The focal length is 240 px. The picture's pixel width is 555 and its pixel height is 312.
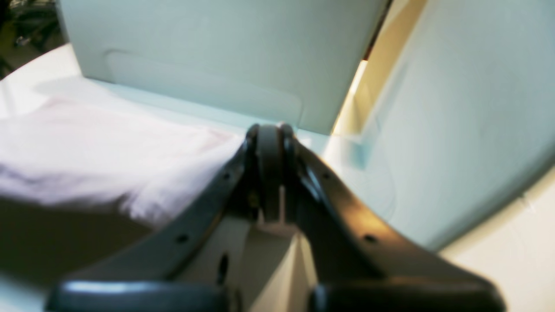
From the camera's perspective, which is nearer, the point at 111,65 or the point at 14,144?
the point at 14,144

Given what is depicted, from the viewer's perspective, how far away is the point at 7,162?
421mm

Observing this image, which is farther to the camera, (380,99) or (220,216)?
(380,99)

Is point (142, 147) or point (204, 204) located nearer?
point (204, 204)

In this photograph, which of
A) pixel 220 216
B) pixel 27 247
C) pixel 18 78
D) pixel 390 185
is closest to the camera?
pixel 220 216

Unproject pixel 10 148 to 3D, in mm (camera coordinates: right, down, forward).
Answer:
(-517, -15, 449)

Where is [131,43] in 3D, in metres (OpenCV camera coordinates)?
(-0.382, -0.293, 0.613)

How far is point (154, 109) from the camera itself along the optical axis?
63.1cm

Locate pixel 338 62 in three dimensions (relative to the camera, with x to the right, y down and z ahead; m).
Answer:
(0.143, -0.220, 0.558)

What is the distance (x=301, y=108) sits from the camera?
64.9 cm

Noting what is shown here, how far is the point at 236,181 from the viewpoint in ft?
0.267

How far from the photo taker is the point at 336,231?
0.210 ft

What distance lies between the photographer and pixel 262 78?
0.613 meters

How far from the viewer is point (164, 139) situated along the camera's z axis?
55.0 cm

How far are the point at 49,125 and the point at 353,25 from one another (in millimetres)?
695

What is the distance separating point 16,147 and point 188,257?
634 millimetres

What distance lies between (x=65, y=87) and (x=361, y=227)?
841mm

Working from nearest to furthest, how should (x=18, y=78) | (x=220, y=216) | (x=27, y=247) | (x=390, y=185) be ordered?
1. (x=220, y=216)
2. (x=27, y=247)
3. (x=390, y=185)
4. (x=18, y=78)

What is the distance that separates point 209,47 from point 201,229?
2.029 feet

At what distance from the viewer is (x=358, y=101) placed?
33.40 inches

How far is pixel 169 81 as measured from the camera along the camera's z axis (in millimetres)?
662

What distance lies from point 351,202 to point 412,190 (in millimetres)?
361

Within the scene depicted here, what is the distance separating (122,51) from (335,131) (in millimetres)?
629
